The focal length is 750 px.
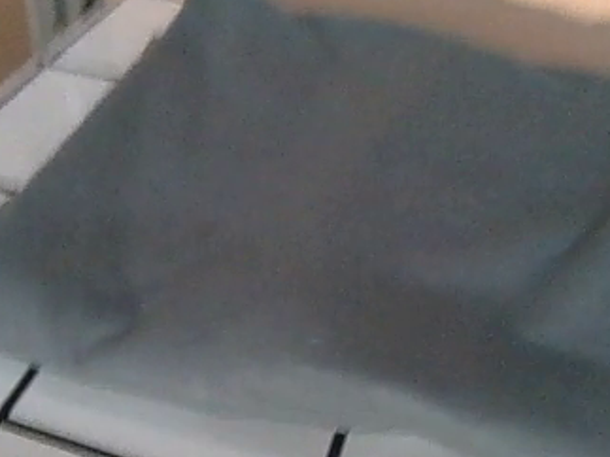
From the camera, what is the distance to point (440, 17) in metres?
0.43

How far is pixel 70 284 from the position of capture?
23.5cm

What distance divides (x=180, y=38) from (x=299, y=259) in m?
0.15

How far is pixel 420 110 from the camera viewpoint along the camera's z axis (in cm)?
32.9

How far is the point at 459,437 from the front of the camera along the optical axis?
200 millimetres

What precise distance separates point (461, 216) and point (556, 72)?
0.12 metres

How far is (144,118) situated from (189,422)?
13.8cm

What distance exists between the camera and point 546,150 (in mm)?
307

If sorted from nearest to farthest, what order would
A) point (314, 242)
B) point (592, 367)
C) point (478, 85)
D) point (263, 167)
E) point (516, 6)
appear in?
point (592, 367), point (314, 242), point (263, 167), point (478, 85), point (516, 6)

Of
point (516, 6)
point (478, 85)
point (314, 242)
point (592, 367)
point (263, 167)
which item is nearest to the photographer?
point (592, 367)

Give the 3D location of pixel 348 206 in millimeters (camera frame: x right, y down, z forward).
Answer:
(16, -8, 279)

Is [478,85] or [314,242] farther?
[478,85]

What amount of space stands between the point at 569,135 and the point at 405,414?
0.16 m

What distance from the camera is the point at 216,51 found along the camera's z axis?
1.144ft

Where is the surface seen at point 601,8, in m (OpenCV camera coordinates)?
(0.156, -0.115, 0.408)

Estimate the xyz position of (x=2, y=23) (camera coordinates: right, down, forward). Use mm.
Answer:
(-174, -117, 430)

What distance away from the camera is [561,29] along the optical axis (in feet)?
1.38

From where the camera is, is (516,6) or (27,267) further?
(516,6)

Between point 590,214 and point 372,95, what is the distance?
111 millimetres

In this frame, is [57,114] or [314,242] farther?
[57,114]

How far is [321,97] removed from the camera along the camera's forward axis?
0.34 m

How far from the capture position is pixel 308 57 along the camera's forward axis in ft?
1.17

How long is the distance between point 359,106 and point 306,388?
6.11 inches
